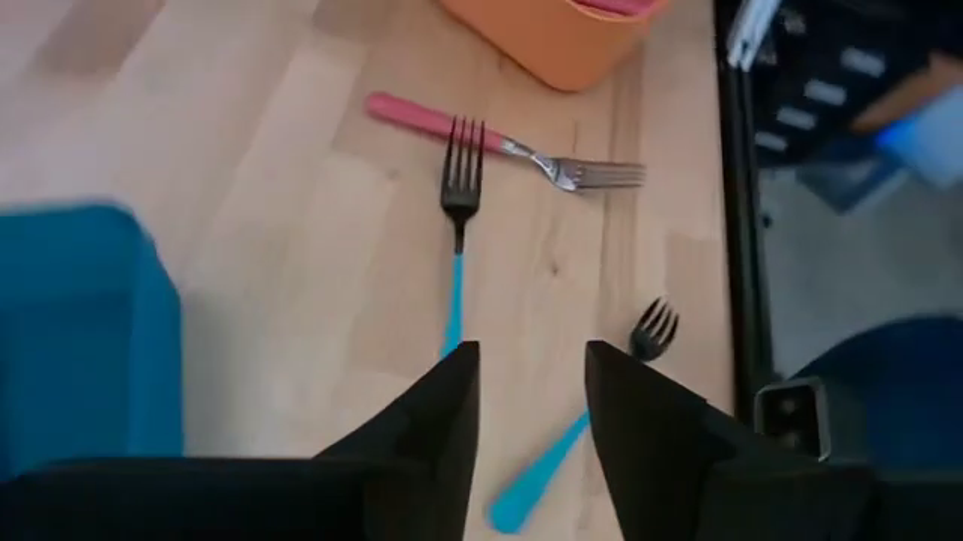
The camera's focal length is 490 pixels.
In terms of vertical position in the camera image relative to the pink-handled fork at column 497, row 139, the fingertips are further down.
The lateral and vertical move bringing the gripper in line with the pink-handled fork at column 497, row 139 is 0.3 cm left and 3.0 cm up.
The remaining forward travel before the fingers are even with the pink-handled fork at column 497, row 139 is 24.7 cm.
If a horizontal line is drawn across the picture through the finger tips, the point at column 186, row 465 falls below it.
